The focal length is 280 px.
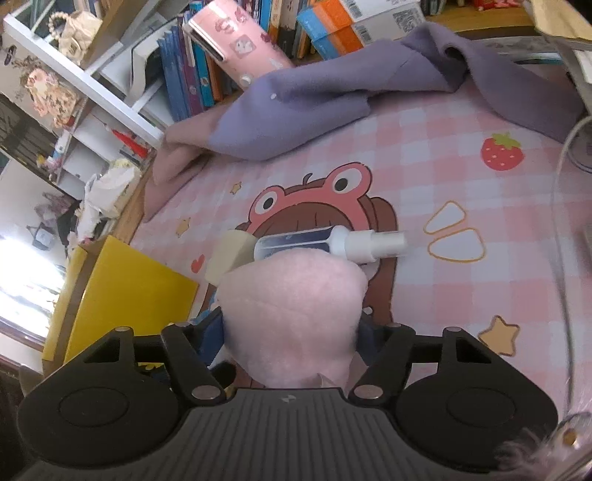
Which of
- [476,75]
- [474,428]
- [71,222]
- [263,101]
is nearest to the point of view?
[474,428]

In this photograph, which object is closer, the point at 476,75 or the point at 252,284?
the point at 252,284

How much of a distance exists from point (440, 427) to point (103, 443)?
6.6cm

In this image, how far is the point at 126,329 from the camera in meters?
0.082

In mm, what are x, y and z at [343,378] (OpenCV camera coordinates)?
(27, 62, 118)

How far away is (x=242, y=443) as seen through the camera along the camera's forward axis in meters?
0.041

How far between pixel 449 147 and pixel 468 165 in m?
0.027

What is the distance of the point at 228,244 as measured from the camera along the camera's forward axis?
0.235 meters

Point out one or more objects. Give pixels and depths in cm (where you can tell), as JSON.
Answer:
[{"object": "cream block", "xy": [229, 255], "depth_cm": 22.7}, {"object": "clear spray bottle", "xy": [325, 242]}]

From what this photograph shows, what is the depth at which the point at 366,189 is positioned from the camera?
0.225 meters

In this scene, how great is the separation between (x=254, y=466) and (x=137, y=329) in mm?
254

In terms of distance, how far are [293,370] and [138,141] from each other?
0.729 m

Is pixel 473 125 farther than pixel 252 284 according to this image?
Yes

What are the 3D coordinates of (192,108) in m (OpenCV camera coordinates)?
(-0.204, -0.298, 0.521)

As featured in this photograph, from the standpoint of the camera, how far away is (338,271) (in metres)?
0.118

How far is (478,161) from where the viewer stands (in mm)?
169

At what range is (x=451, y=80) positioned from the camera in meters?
0.199

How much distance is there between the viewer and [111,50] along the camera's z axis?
0.391m
